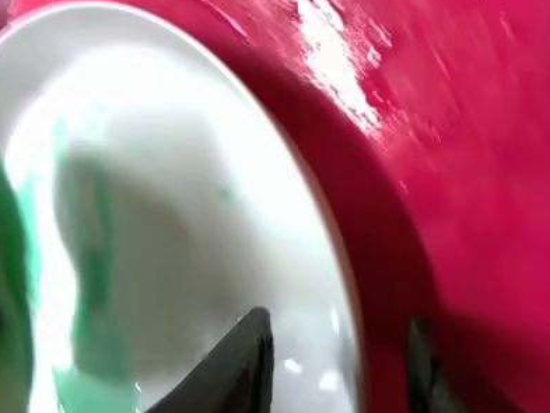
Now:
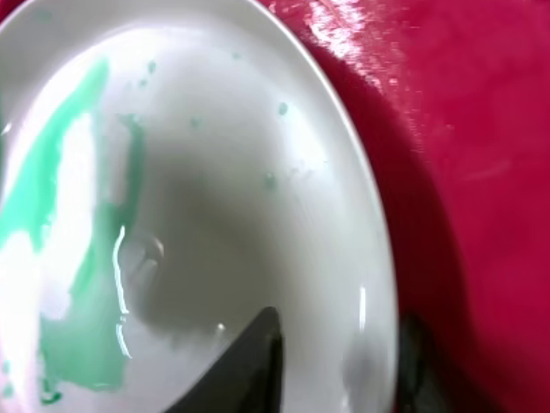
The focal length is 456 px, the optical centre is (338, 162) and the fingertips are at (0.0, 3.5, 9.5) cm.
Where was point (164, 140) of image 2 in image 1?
[124, 173]
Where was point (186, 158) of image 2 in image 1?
[147, 186]
